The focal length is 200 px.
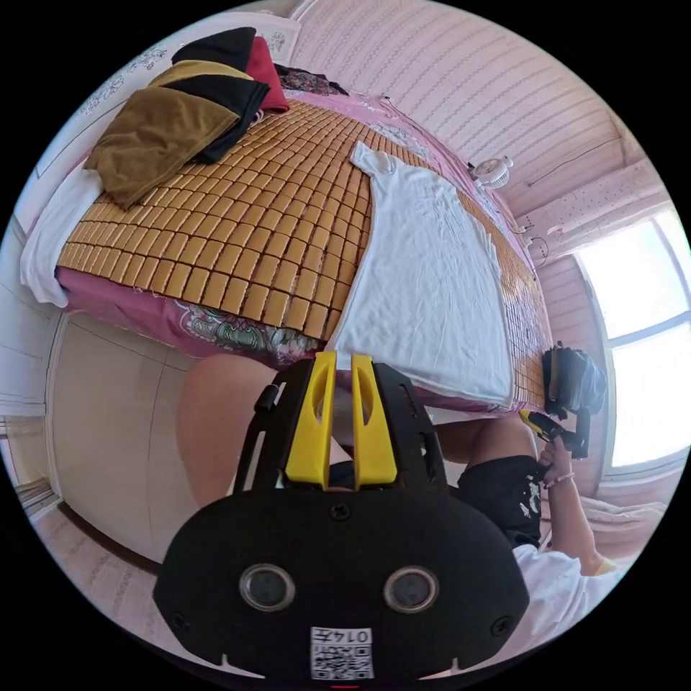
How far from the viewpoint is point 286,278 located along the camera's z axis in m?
0.21

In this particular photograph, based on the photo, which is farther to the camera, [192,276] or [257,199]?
[257,199]

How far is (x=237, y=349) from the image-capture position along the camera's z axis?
0.23m

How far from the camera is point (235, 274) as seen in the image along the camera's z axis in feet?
0.63

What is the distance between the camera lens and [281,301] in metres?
0.21

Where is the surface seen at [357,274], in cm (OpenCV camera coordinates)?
(1.3, -10.4, 25.7)

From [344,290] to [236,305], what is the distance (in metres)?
0.13

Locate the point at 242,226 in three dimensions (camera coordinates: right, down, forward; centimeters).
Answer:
(-13.1, -15.8, 20.4)

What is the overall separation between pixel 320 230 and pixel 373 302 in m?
0.13

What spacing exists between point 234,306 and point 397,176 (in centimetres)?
50.0

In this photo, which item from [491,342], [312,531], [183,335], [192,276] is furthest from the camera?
[491,342]

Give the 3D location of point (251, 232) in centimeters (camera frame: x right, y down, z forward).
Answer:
(-11.9, -14.9, 20.8)

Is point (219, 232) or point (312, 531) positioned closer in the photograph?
point (312, 531)

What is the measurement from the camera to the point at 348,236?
0.27 meters

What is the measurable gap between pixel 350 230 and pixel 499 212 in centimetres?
135.3

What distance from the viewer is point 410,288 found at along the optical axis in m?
0.30

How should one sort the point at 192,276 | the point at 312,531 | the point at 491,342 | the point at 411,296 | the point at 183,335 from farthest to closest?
the point at 491,342
the point at 411,296
the point at 183,335
the point at 192,276
the point at 312,531

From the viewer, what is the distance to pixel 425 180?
460 millimetres

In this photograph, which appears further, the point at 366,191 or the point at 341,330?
the point at 366,191

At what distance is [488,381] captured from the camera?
366 millimetres

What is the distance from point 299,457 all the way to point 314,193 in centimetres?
34.8

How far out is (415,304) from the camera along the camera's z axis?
30.1cm

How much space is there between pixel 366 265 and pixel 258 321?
6.51 inches
